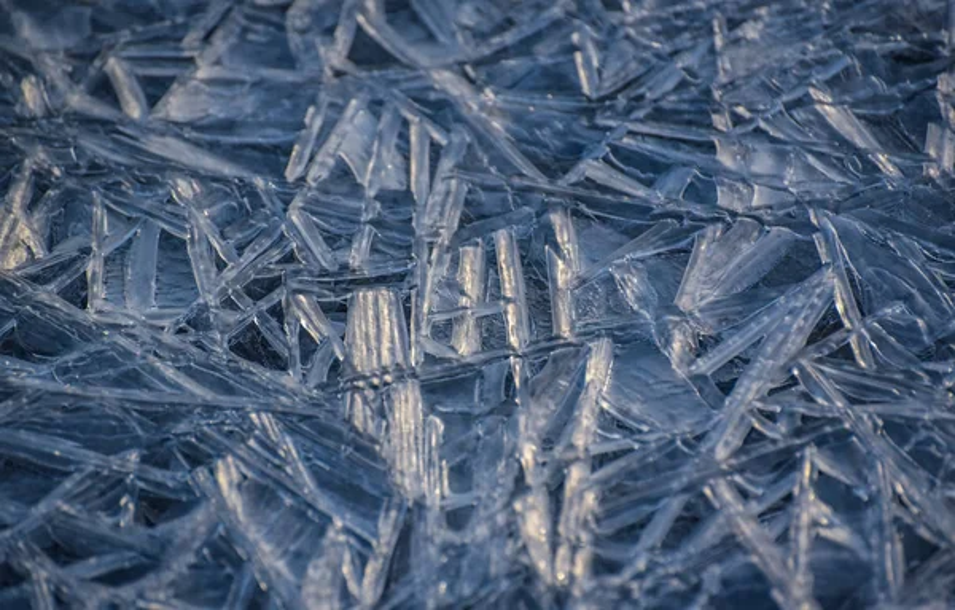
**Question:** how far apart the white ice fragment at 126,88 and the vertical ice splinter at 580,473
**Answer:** 12.2in.

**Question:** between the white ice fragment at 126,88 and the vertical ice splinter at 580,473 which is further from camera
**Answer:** The white ice fragment.

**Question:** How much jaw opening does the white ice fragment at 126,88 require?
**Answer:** 0.5in.

